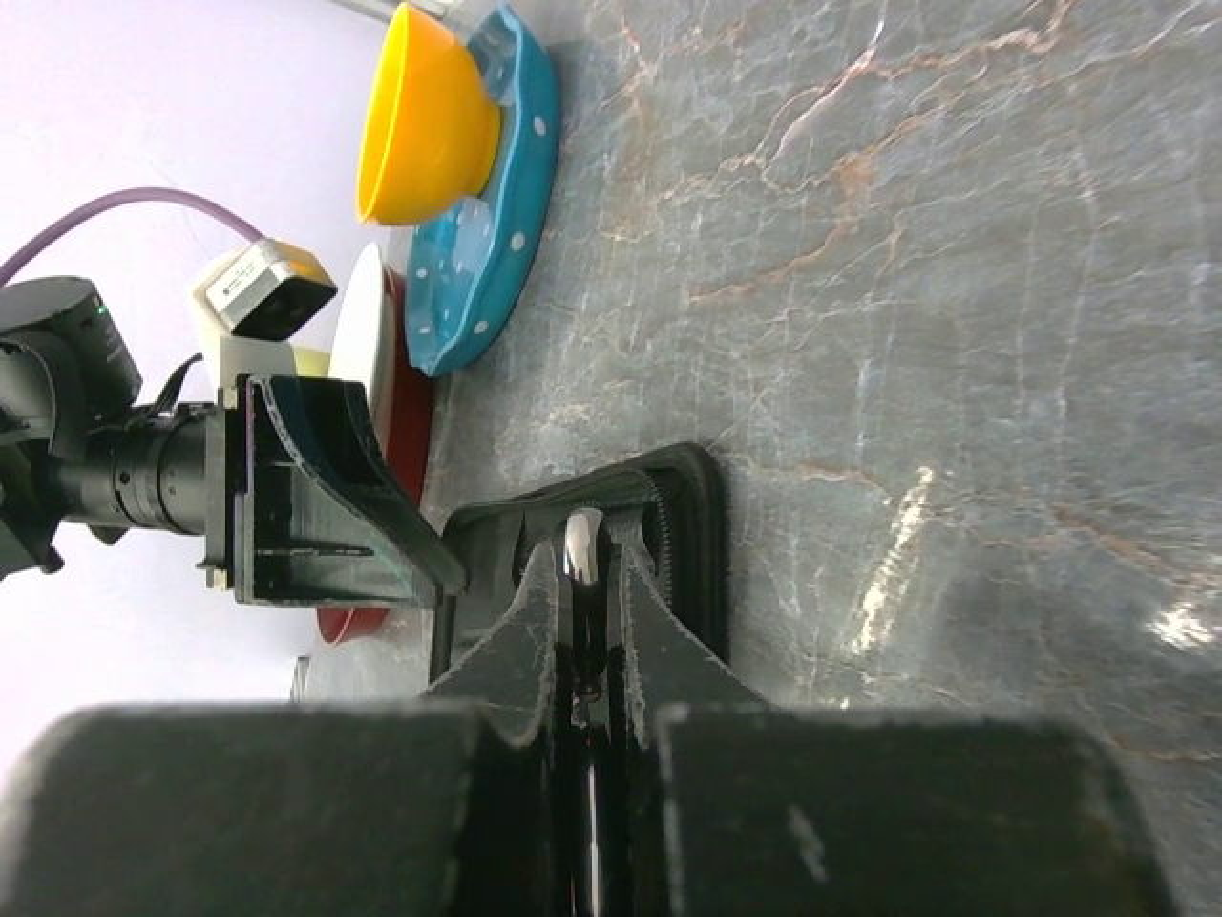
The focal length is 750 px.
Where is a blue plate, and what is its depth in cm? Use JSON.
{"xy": [447, 256], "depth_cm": 46.8}
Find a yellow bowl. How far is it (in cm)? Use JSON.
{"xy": [430, 123], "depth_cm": 35.8}
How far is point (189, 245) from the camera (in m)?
0.726
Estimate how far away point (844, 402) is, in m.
0.167
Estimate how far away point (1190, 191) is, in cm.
11.1
